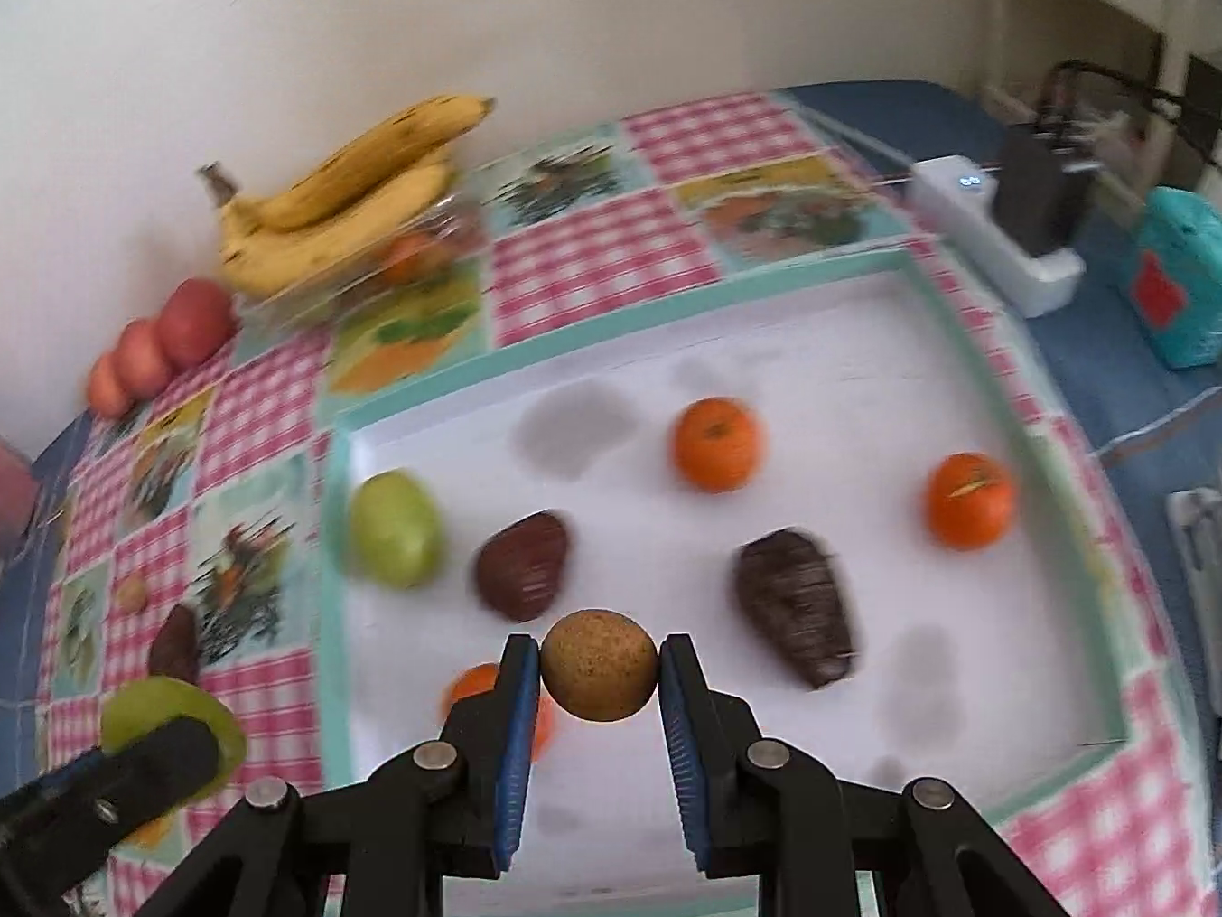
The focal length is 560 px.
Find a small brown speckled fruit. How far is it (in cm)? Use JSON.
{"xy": [597, 660], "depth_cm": 11.2}
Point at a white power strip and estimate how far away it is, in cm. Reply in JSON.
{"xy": [954, 191], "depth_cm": 22.9}
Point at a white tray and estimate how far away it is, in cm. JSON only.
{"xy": [979, 685], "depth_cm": 16.0}
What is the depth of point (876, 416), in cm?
21.2
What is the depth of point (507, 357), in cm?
24.6
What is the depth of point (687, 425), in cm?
20.3
